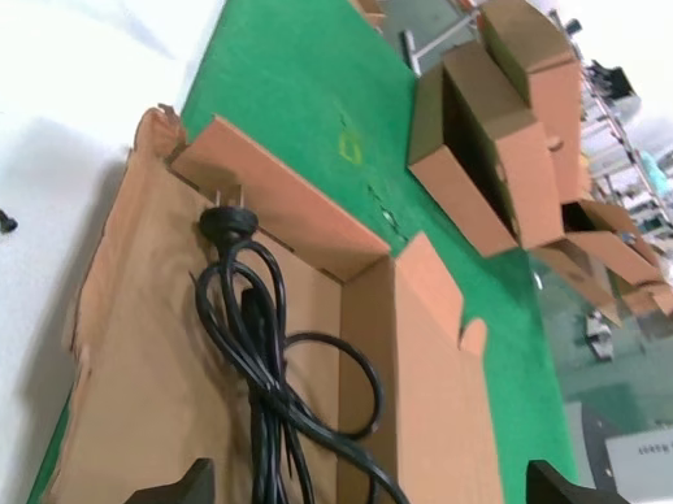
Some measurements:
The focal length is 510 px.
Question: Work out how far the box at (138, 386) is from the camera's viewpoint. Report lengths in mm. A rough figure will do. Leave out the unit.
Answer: 261

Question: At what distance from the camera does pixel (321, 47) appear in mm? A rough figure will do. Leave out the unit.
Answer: 597

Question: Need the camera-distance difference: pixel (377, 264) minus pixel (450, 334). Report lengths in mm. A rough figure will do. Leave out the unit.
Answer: -94

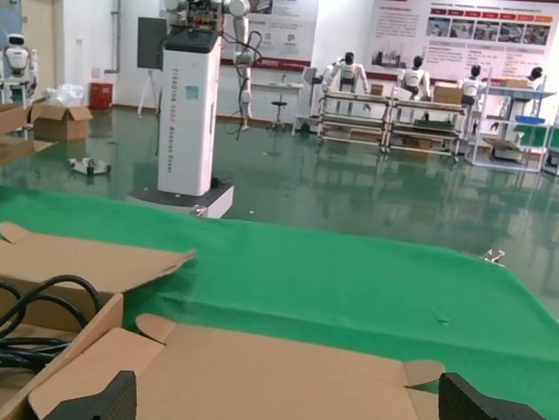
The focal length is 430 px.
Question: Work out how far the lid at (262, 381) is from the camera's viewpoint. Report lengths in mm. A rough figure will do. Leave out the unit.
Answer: 386

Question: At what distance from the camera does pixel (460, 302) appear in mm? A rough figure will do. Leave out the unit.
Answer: 609

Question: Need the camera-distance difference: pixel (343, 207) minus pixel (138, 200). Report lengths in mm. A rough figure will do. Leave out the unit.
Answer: 1282

